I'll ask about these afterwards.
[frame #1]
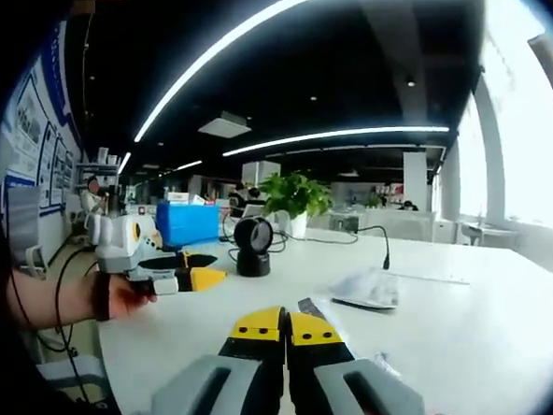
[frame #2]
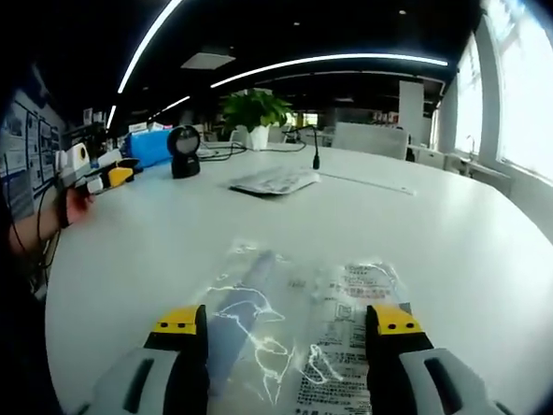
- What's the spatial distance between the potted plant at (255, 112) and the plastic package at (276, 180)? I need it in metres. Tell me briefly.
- roughly 0.63 meters
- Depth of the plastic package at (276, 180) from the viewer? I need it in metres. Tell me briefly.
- Around 0.36 meters.
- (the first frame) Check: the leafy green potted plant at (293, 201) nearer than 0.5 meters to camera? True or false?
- false
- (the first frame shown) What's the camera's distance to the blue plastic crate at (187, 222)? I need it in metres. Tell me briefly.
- Close to 0.66 meters.
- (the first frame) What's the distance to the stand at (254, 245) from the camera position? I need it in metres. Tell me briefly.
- About 0.44 meters.
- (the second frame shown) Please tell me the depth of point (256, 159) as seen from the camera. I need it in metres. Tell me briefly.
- About 0.68 meters.
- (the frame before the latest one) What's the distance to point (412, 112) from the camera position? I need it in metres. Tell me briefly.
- Close to 2.68 meters.
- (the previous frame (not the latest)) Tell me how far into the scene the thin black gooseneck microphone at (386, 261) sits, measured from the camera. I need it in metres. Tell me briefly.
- The depth is 0.46 meters.
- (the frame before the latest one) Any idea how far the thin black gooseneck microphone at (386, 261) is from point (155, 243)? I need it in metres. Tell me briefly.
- roughly 0.69 meters
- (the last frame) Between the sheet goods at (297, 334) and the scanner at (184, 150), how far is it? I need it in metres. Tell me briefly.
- About 0.49 meters, straight-line.
